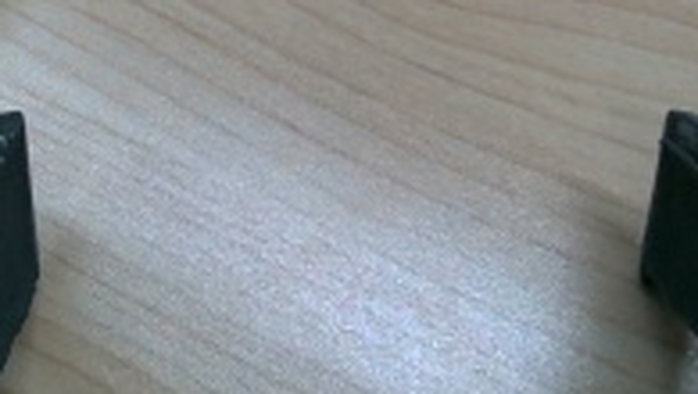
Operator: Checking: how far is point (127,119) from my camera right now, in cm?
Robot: 11.2 cm
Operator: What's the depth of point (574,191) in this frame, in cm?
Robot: 11.4 cm
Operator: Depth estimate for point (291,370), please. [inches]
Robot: 4.0 in
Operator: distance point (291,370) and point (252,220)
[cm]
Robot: 2.1 cm
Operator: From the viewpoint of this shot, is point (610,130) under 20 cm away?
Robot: Yes
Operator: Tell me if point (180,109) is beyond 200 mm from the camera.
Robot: No
